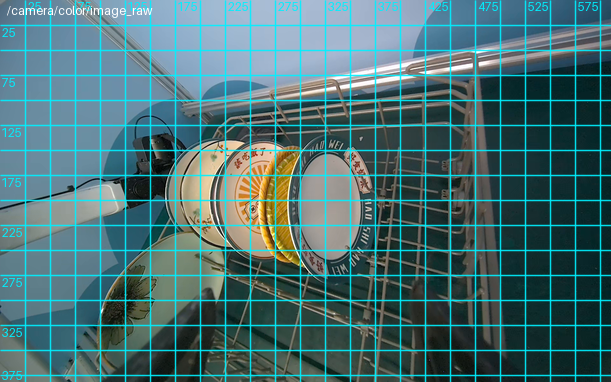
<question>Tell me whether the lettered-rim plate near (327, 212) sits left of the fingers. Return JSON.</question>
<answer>{"value": false}</answer>
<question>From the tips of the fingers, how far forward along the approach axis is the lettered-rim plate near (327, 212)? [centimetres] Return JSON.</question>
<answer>{"value_cm": 20.5}</answer>
